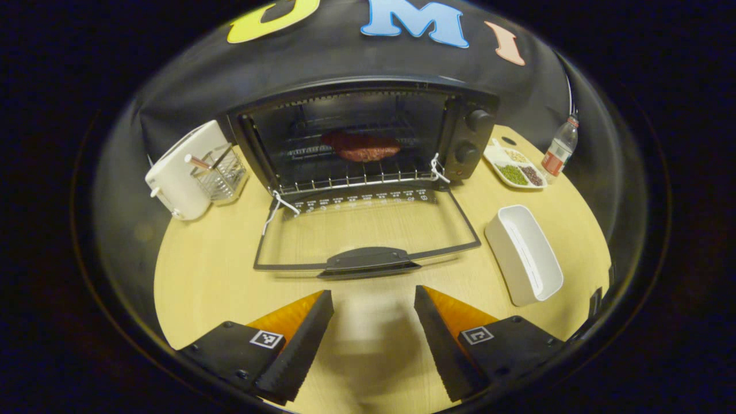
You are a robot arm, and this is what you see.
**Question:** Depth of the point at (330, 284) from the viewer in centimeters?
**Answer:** 20.4

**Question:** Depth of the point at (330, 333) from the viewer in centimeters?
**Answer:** 16.1

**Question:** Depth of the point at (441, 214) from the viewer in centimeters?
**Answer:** 26.4

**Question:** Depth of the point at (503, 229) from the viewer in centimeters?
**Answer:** 18.5

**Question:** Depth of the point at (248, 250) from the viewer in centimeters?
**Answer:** 23.5

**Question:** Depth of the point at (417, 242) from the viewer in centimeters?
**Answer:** 23.6

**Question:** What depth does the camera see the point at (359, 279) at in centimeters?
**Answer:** 20.7

